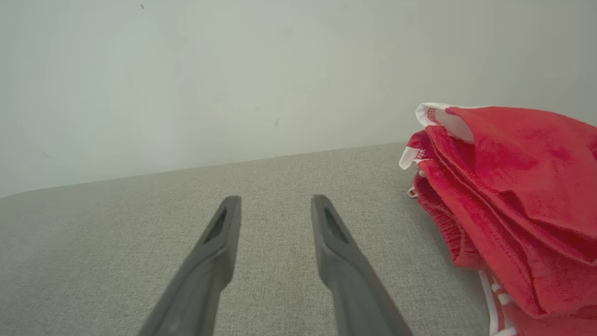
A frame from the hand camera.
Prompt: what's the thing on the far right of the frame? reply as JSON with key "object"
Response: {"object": "crumpled red fabric with white trim"}

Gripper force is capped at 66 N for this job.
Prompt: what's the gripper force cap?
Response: 66 N

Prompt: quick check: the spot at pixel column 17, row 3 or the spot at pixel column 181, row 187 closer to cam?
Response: The spot at pixel column 181, row 187 is in front.

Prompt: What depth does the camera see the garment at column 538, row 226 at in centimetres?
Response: The depth is 14.8 centimeters.

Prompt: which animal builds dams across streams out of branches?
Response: The beaver

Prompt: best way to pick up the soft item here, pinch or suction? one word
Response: Pinch

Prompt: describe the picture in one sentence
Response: A crumpled red piece of fabric with white edging sits at the right on a grey surface in front of a pale wall, with two gripper fingers reaching in from the bottom.

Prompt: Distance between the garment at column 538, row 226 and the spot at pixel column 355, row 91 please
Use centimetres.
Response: About 38.7 centimeters, straight-line.

